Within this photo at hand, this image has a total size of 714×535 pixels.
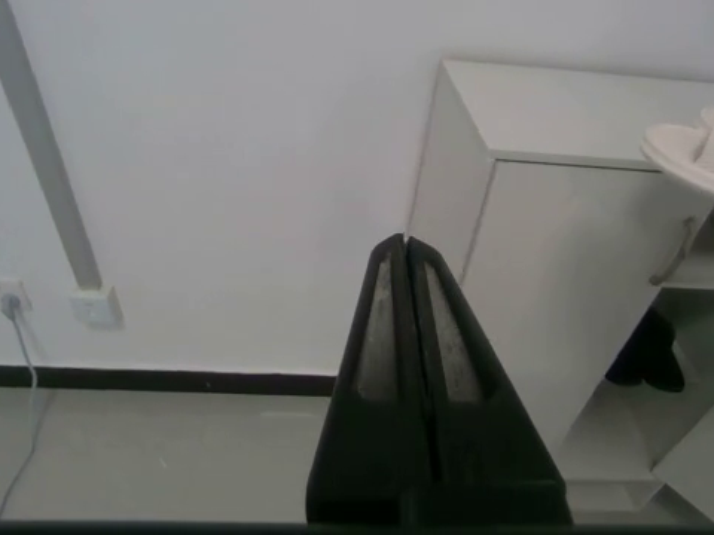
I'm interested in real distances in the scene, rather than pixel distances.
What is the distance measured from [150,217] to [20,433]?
25.50 inches

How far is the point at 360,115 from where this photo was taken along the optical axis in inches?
31.68

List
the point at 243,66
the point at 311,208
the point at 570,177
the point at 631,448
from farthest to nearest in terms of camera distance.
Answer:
the point at 631,448
the point at 311,208
the point at 243,66
the point at 570,177

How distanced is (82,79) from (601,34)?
805 mm

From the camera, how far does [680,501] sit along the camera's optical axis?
1150 millimetres

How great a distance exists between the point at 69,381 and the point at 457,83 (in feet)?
3.657

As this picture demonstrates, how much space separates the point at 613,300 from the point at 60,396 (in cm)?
122.9

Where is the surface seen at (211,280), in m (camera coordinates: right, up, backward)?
(-0.301, -0.026, -1.009)

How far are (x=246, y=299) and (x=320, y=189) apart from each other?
0.316 meters

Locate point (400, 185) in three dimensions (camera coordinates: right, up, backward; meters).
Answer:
(0.079, 0.150, -0.886)

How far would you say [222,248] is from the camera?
0.961m

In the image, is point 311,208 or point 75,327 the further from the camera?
point 75,327

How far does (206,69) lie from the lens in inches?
29.56

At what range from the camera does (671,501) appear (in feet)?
3.769

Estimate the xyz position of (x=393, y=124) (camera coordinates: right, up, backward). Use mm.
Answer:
(60, 240, -814)

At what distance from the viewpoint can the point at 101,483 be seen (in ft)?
3.453

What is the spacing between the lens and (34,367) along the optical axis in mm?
1151

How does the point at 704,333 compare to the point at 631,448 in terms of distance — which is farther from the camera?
the point at 631,448

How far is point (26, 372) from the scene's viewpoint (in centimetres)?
115.9

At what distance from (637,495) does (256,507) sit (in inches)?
34.44

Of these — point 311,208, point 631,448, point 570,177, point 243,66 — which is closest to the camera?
point 570,177

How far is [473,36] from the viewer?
29.04 inches

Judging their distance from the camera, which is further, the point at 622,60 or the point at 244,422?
the point at 244,422
